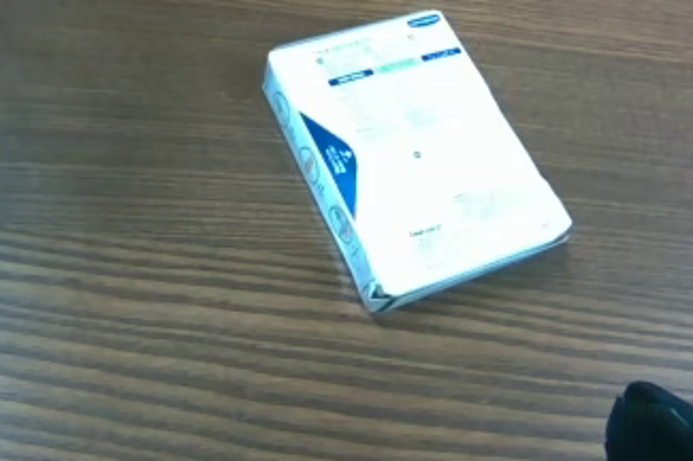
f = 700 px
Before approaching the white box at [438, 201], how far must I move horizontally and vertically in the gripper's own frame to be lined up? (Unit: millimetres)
65mm to the right, 45mm down
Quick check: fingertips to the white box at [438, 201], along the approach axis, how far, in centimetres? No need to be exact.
approx. 15cm
